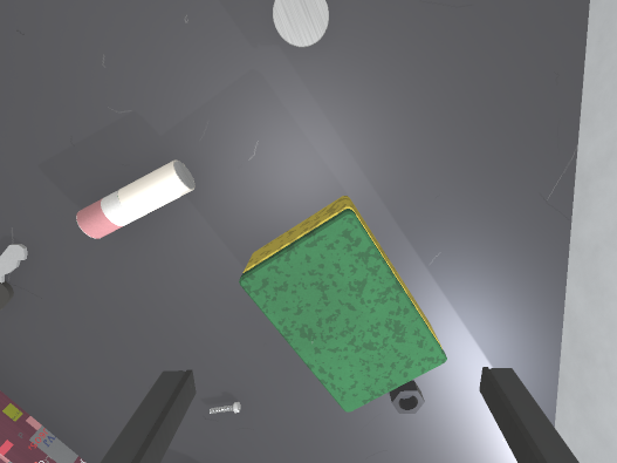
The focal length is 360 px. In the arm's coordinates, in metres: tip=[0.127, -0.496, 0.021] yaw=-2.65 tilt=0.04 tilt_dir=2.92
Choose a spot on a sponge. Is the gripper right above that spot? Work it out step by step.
Sponge: at (342, 306)
Where the gripper would land: (335, 326)
Gap right in the picture ≈ 0.004 m
Gap up in the picture ≈ 0.009 m
Picture right, in the arm's axes = (cos(yaw), sin(yaw)) = (cos(-2.65), sin(-2.65)) = (-0.882, -0.472)
Picture up, in the arm's axes = (-sin(yaw), cos(yaw)) = (0.472, -0.882)
Move = gap right × picture right + gap up × picture up = 0.004 × (-0.882, -0.472) + 0.009 × (0.472, -0.882) = (0.001, -0.010) m
New position = tip + move = (0.127, -0.496) + (0.001, -0.010) = (0.128, -0.506) m
Length of the move = √(0.001² + (-0.010)²) = 0.010 m
Lined up (within 0.02 m)? 0.010 < 0.02, so yes
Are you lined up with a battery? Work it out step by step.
Battery: at (136, 199)
Where the gripper would land: (335, 326)
Gap right in the picture ≈ -0.082 m
Gap up in the picture ≈ 0.053 m
Picture right, in the arm's axes = (cos(yaw), sin(yaw)) = (cos(-2.65), sin(-2.65)) = (-0.882, -0.472)
Picture up, in the arm's axes = (-sin(yaw), cos(yaw)) = (0.472, -0.882)
Move = gap right × picture right + gap up × picture up = -0.082 × (-0.882, -0.472) + 0.053 × (0.472, -0.882) = (0.097, -0.008) m
New position = tip + move = (0.127, -0.496) + (0.097, -0.008) = (0.224, -0.504) m
Length of the move = √(0.097² + (-0.008)²) = 0.097 m
Lined up (within 0.02 m)? 0.097 ≥ 0.02, so no
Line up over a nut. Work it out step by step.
Nut: at (409, 402)
Where the gripper would land: (335, 326)
Gap right in the picture ≈ 0.043 m
Gap up in the picture ≈ -0.071 m
Picture right, in the arm's axes = (cos(yaw), sin(yaw)) = (cos(-2.65), sin(-2.65)) = (-0.882, -0.472)
Picture up, in the arm's axes = (-sin(yaw), cos(yaw)) = (0.472, -0.882)
Move = gap right × picture right + gap up × picture up = 0.043 × (-0.882, -0.472) + (-0.071) × (0.472, -0.882) = (-0.071, 0.042) m
New position = tip + move = (0.127, -0.496) + (-0.071, 0.042) = (0.056, -0.454) m
Length of the move = √((-0.071)² + 0.042²) = 0.082 m
Lined up before the move (within 0.02 m)? 0.082 ≥ 0.02, so no
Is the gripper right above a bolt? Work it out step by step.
Bolt: at (226, 408)
Where the gripper would land: (335, 326)
Gap right in the picture ≈ -0.061 m
Gap up in the picture ≈ -0.070 m
Picture right, in the arm's axes = (cos(yaw), sin(yaw)) = (cos(-2.65), sin(-2.65)) = (-0.882, -0.472)
Picture up, in the arm's axes = (-sin(yaw), cos(yaw)) = (0.472, -0.882)
Move = gap right × picture right + gap up × picture up = -0.061 × (-0.882, -0.472) + (-0.070) × (0.472, -0.882) = (0.021, 0.091) m
New position = tip + move = (0.127, -0.496) + (0.021, 0.091) = (0.148, -0.405) m
Length of the move = √(0.021² + 0.091²) = 0.093 m
Lined up (within 0.02 m)? 0.093 ≥ 0.02, so no
